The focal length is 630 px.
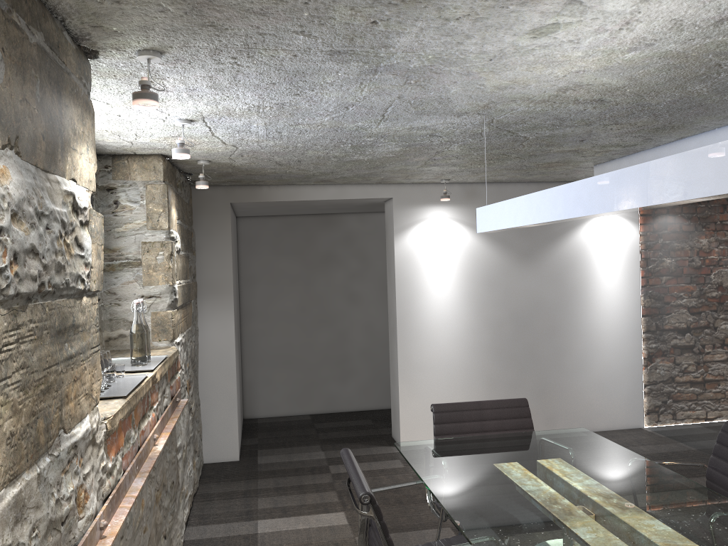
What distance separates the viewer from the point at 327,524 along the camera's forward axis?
3.66 m

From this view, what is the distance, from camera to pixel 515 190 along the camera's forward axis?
208 inches

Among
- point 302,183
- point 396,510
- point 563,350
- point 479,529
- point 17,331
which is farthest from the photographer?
point 563,350

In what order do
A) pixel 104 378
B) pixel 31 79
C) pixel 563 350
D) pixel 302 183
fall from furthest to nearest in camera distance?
pixel 563 350
pixel 302 183
pixel 104 378
pixel 31 79

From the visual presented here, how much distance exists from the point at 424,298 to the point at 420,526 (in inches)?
79.1

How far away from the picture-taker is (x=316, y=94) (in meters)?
2.38

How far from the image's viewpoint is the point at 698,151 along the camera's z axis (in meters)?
1.41

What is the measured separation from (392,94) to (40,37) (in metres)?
1.30

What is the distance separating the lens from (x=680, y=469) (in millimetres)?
4400

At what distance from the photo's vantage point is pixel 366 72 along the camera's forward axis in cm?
213

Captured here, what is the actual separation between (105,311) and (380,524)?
223 centimetres

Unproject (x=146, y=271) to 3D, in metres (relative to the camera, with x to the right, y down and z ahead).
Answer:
(-1.21, -0.01, 3.50)

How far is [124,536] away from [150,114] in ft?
5.31

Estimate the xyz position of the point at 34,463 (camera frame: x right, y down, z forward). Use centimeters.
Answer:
(-69, 40, 132)

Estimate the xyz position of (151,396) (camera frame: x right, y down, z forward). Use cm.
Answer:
(-90, 53, 269)

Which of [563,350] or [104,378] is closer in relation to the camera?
[104,378]

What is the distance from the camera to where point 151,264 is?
3511 mm

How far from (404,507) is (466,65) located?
2788 millimetres

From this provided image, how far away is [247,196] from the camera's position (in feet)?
16.1

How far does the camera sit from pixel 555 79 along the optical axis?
229cm

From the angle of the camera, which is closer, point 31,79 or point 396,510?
point 31,79

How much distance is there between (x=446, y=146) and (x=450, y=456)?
175 cm

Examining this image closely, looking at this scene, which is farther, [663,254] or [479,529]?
[663,254]
